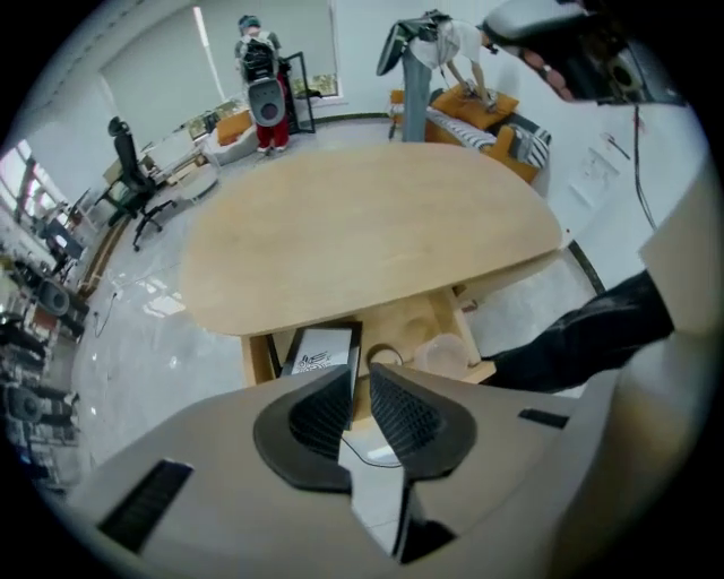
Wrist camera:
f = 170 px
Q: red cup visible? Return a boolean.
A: False
Q: Using depth, how far is pixel (509,231) from pixel (417,279)?
A: About 25 cm.
Q: How much greater is the camera distance to pixel (368,150) than to pixel (345,252)?
A: About 17 cm.
Q: The person @ (279,135) from pixel (453,269), distance?
A: About 214 cm.
